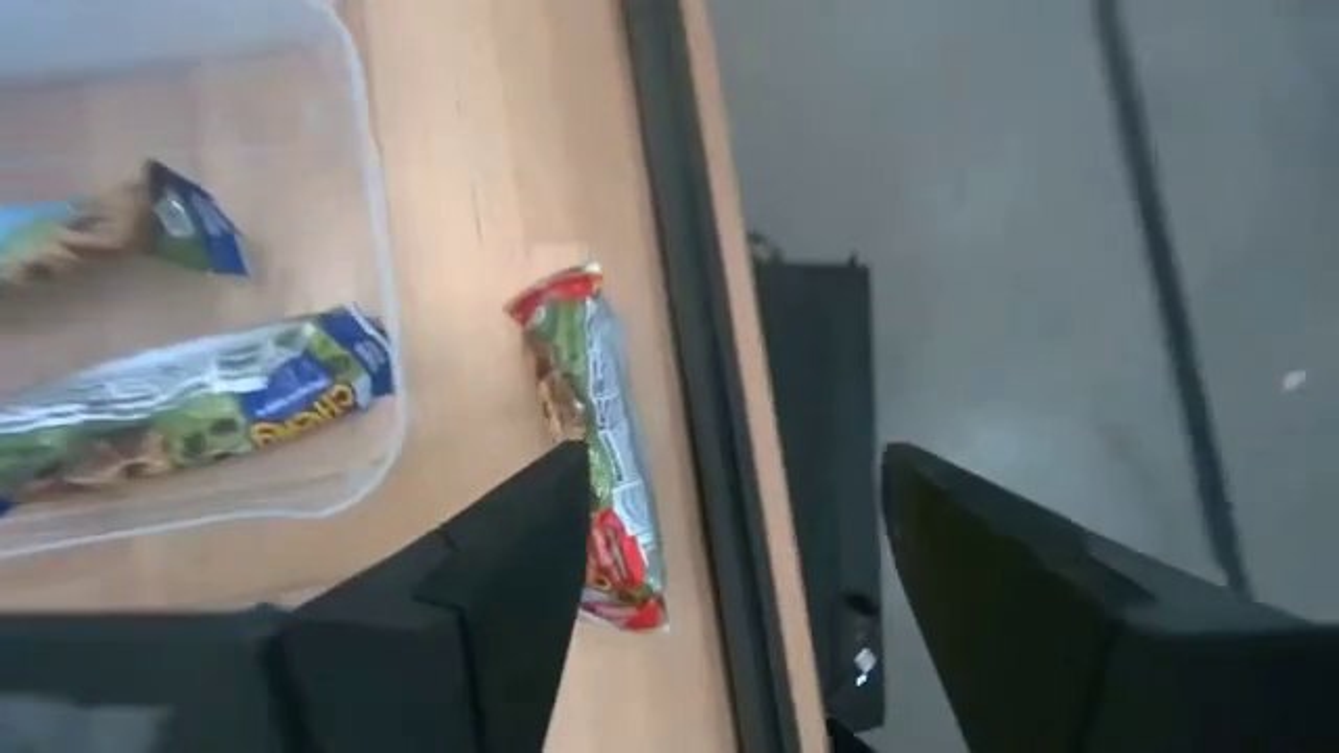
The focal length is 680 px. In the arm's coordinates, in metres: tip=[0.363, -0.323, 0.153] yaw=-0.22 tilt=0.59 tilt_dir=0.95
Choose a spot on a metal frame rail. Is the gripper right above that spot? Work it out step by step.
Metal frame rail: at (701, 377)
Where the gripper would land: (605, 489)
Gap right in the image ≈ 0.036 m
Gap up in the image ≈ 0.042 m
Image right, in the arm's axes = (cos(yaw), sin(yaw)) = (cos(-0.22), sin(-0.22)) = (0.976, -0.218)
Image up, in the arm's axes = (-sin(yaw), cos(yaw)) = (0.218, 0.976)
Move = gap right × image right + gap up × image up = 0.036 × (0.976, -0.218) + 0.042 × (0.218, 0.976) = (0.044, 0.033) m
Goal = tip + move = (0.363, -0.323) + (0.044, 0.033) = (0.407, -0.290) m
Length of the move = √(0.044² + 0.033²) = 0.055 m
Lined up (within 0.02 m)? 0.055 ≥ 0.02, so no
